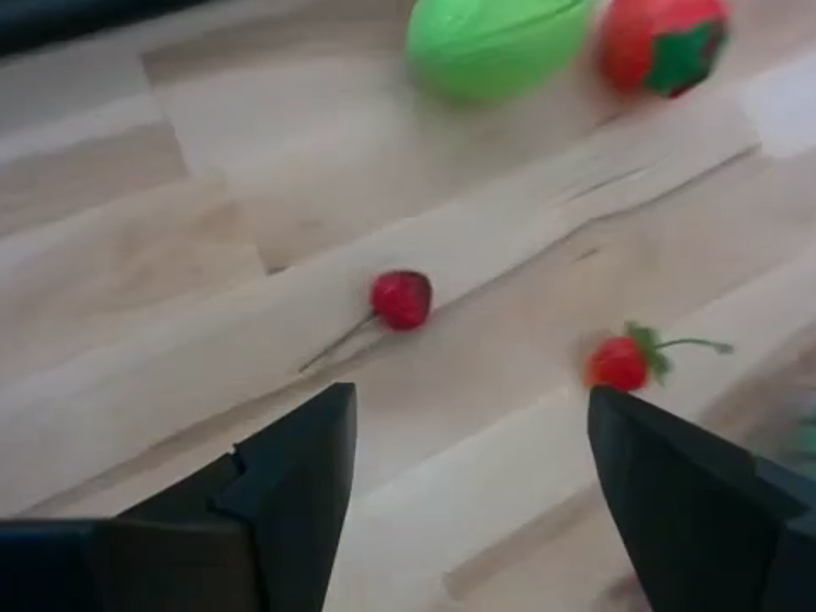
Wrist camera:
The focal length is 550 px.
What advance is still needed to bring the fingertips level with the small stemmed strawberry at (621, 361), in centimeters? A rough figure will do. 10
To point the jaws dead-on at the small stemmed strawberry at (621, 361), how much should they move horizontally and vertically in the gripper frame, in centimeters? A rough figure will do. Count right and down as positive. [7, 4]
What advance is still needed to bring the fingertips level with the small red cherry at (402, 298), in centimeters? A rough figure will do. 9
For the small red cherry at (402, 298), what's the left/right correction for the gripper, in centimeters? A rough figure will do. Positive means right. -2
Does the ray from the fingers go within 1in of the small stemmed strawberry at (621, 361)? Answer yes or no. no
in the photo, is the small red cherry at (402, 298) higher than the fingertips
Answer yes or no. yes
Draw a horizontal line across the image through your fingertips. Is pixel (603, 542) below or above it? below
